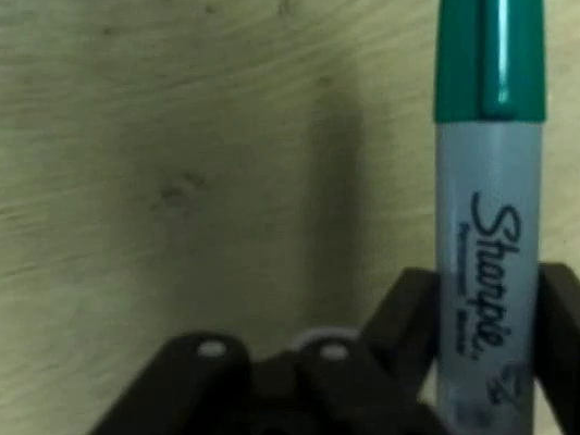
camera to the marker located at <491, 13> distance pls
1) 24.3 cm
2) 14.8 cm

2

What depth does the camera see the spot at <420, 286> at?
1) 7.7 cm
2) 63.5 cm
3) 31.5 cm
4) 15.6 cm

4

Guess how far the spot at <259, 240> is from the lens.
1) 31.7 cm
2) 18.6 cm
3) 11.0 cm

1

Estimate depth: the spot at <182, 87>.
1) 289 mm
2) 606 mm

1

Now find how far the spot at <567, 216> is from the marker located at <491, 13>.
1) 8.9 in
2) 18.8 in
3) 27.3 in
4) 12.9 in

1

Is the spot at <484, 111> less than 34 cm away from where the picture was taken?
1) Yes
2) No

1

